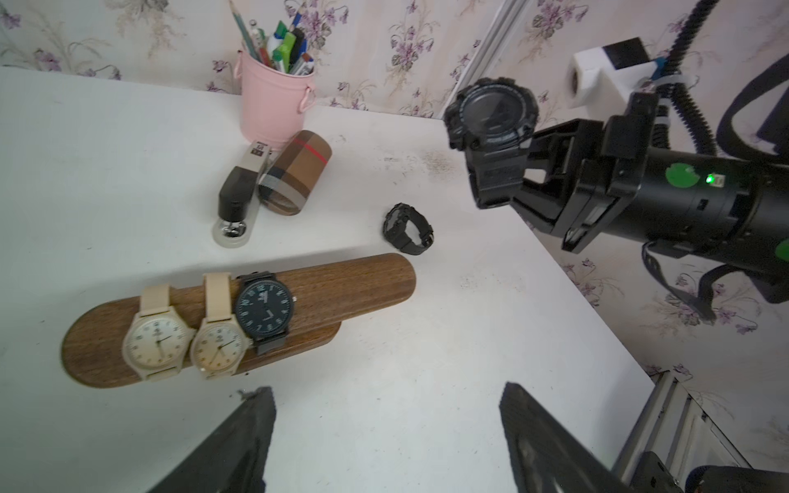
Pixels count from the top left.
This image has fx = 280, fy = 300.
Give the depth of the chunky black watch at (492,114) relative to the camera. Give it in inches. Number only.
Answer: 6.4
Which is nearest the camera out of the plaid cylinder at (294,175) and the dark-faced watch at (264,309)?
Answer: dark-faced watch
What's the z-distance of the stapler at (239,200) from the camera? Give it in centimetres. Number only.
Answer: 28.4
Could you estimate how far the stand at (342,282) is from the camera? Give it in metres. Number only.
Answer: 0.249
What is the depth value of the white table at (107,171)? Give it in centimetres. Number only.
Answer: 30.8
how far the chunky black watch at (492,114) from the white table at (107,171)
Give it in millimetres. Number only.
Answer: 402
